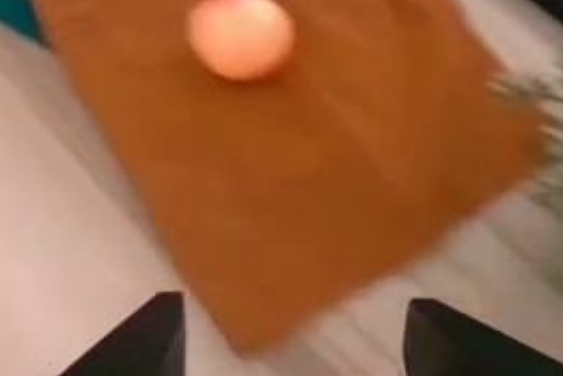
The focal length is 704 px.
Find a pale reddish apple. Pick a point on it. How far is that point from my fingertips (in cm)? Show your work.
Where the fingertips would meet: pixel (287, 326), depth ≈ 10.9 cm
Pale reddish apple: pixel (240, 33), depth ≈ 38.2 cm
Ahead = object depth − fingertip depth = 38.2 − 10.9 = 27.3 cm
Right of the fingertips ≈ 0.1 cm
Down from the fingertips ≈ -11.3 cm
Distance = √(ahead² + right² + down²) = √(27.3² + 0.1² + (-11.3)²) = 29.5 cm
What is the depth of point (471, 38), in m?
0.417
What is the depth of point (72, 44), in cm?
42.9
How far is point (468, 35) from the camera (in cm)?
41.7
